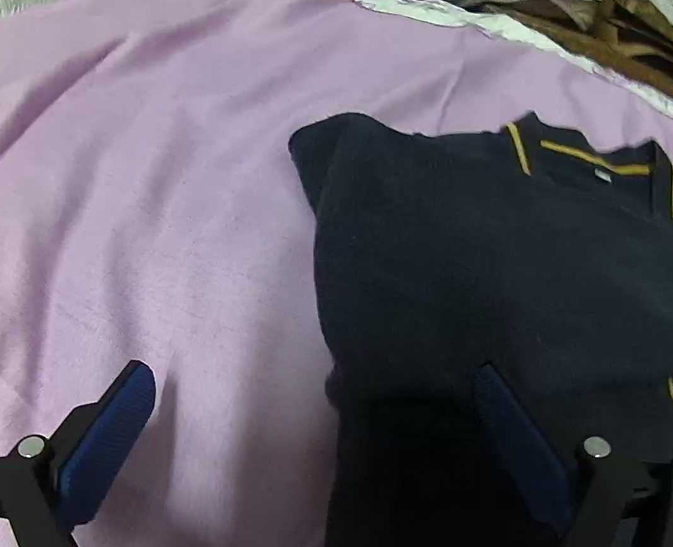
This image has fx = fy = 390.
<question>How far does the camera sit from the spot at (284,509), in m? Roughly is fine.</question>
<answer>0.10</answer>
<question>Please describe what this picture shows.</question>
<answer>A dark garment with yellow trim lies on a lilac cloth, with two gripper fingers bearing blue pads in the foreground.</answer>
<question>The lilac sheet @ (97,221) or the spot at (565,188), farther from camera?</question>
<answer>spot at (565,188)</answer>
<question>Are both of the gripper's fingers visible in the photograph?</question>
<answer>Yes, both are visible.</answer>
<question>Find the depth of the spot at (326,252). Give it in m. Roughly is fine.</question>
<answer>0.14</answer>
<question>Depth estimate for the spot at (246,271), please. Give it in m. Roughly is fine.</question>
<answer>0.15</answer>
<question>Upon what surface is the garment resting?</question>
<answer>It rests on a slightly wrinkled lilac cloth.</answer>
